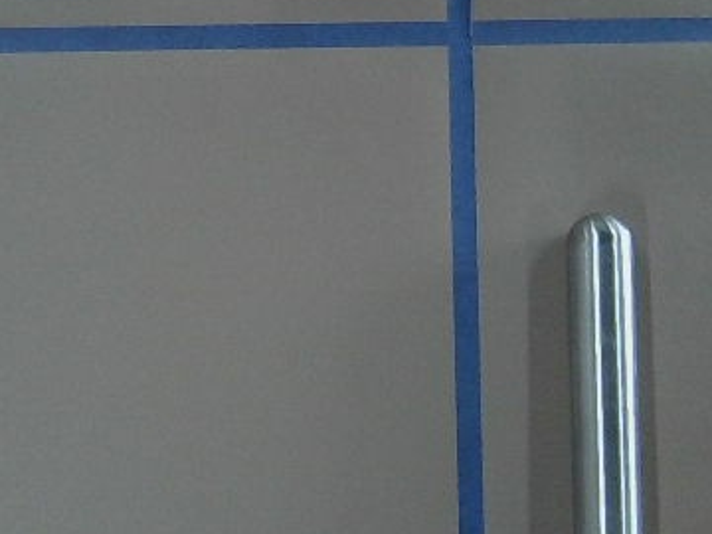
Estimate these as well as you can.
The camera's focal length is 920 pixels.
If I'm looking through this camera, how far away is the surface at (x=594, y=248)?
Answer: The surface at (x=594, y=248) is at a depth of 353 mm.
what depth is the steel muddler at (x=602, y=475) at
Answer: Seen from the camera, the steel muddler at (x=602, y=475) lies at a depth of 352 mm.
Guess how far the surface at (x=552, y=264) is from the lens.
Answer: The distance from the camera to the surface at (x=552, y=264) is 367 mm.
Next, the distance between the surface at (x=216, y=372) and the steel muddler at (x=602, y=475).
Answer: The estimated distance from the steel muddler at (x=602, y=475) to the surface at (x=216, y=372) is 151 mm.
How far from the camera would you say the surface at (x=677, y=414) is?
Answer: Looking through the camera, the surface at (x=677, y=414) is about 369 mm away.
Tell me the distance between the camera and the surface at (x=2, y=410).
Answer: The surface at (x=2, y=410) appears at a camera distance of 352 mm.
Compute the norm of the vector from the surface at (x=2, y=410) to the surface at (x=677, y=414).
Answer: The surface at (x=2, y=410) and the surface at (x=677, y=414) sit about 264 mm from each other.
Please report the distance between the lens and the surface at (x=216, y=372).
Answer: The range from the camera to the surface at (x=216, y=372) is 358 mm.
